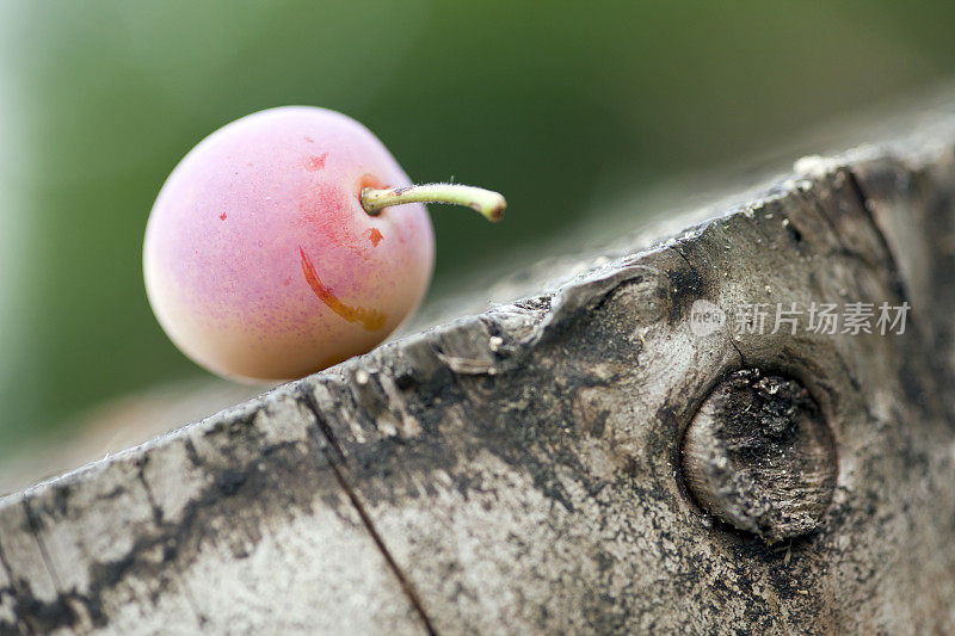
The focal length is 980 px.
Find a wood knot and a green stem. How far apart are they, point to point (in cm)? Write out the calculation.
Wood knot: pixel (761, 456), depth ≈ 9.8 cm
Green stem: pixel (436, 196), depth ≈ 9.9 cm
Offset across the image ≈ 4.2 cm
Depth offset = 9.9 − 9.8 = 0.1 cm
Straight-line distance = √(offset across the image² + depth offset²) = √(4.2² + 0.1²) = 4.2 cm
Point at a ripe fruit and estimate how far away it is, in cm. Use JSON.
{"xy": [290, 242], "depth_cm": 10.2}
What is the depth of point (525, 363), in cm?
9.1
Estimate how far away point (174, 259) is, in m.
0.105
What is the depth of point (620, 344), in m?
0.094
